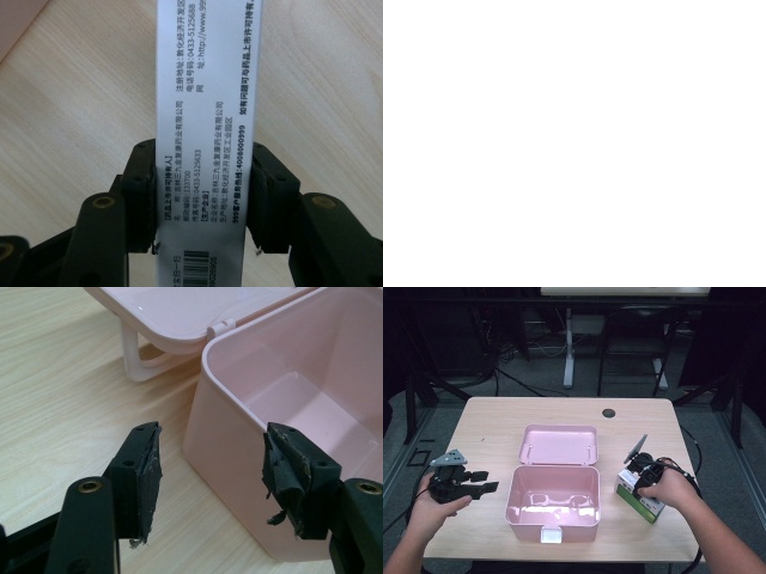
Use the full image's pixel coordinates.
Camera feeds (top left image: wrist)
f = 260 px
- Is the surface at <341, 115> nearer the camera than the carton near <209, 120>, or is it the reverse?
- The carton near <209, 120>.
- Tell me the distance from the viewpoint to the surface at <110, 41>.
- Approximately 157mm.
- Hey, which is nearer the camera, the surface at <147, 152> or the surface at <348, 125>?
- The surface at <147, 152>.
